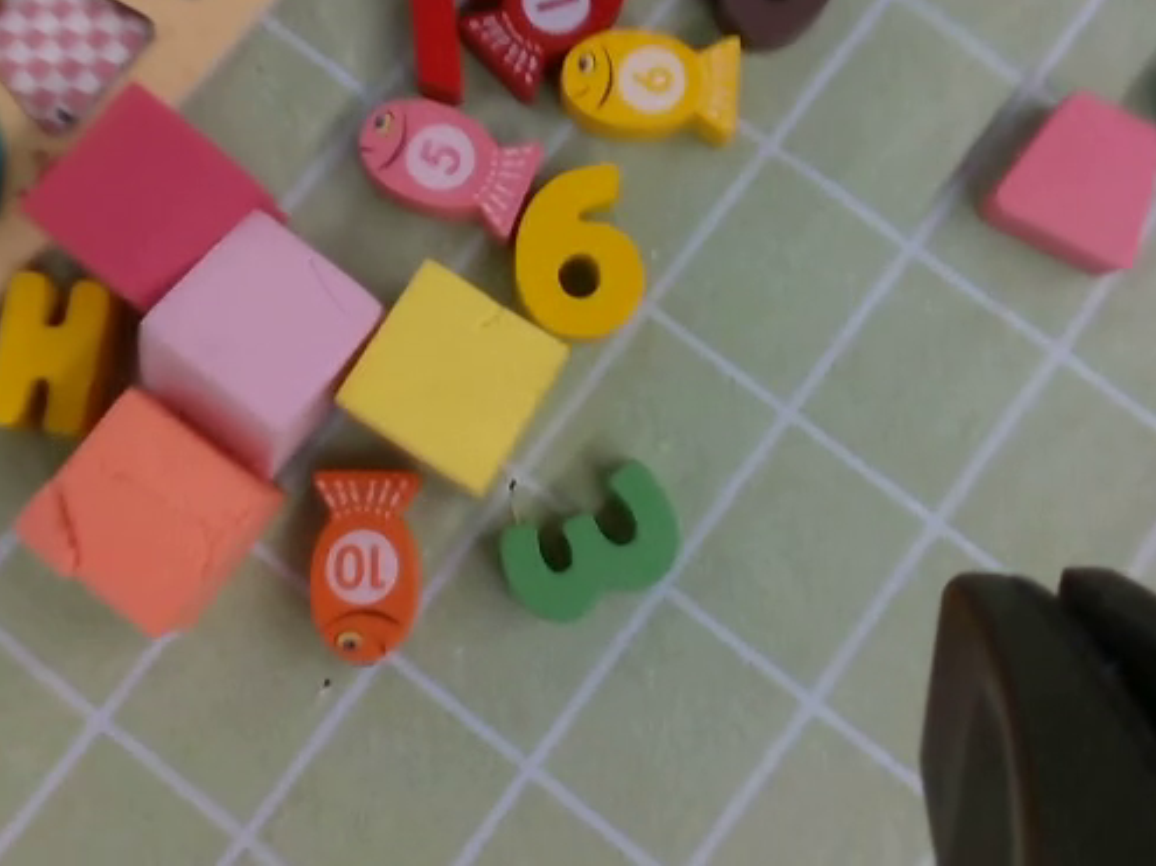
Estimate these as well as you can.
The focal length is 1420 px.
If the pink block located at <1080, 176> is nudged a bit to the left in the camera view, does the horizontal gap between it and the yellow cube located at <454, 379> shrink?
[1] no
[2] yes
[2]
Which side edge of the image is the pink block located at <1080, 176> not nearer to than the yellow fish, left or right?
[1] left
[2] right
[1]
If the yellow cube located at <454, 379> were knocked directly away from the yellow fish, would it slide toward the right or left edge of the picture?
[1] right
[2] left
[2]
